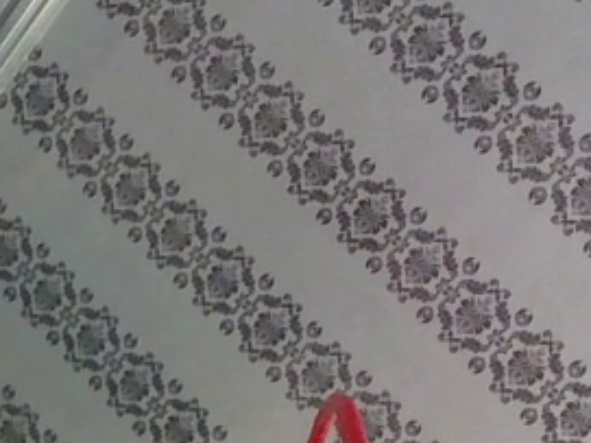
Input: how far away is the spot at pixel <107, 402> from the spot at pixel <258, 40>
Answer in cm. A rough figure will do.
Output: 36 cm
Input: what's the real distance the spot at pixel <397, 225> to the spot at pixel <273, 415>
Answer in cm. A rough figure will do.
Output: 20 cm
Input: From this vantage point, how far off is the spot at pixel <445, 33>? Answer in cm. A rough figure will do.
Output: 69 cm
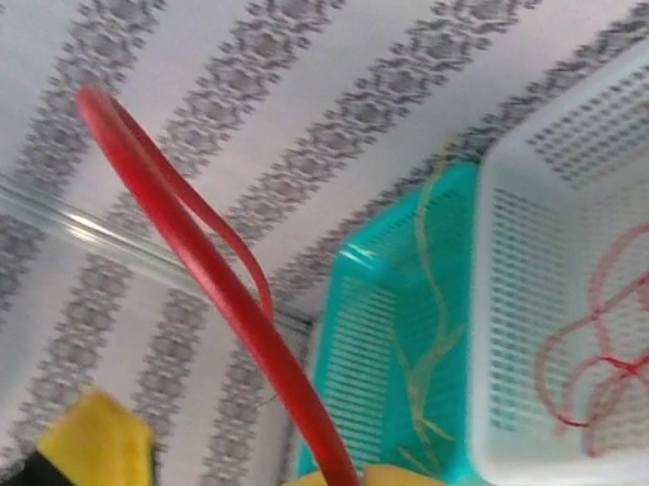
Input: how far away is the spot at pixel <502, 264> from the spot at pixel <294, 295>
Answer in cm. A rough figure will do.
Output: 53 cm
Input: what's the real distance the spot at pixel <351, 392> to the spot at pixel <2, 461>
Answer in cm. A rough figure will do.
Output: 45 cm
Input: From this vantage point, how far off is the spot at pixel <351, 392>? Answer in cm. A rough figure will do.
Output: 72 cm
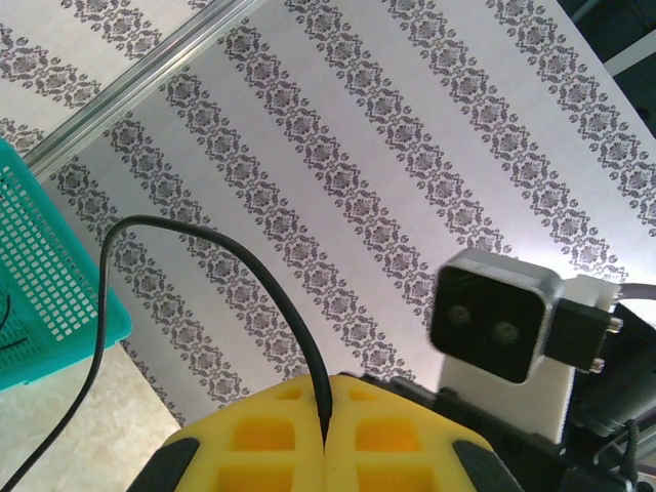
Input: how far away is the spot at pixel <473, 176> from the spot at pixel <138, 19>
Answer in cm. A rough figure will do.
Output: 59 cm
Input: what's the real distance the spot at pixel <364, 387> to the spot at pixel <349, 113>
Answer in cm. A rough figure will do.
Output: 68 cm
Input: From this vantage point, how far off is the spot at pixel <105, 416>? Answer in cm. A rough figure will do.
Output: 57 cm
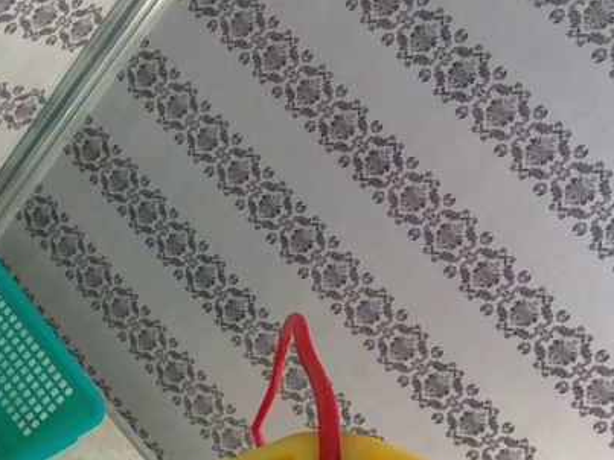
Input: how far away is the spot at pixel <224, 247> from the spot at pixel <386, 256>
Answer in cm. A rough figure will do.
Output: 21 cm
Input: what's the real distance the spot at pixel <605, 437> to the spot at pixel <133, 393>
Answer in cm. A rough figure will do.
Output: 62 cm
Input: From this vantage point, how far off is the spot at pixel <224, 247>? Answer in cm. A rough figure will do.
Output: 78 cm
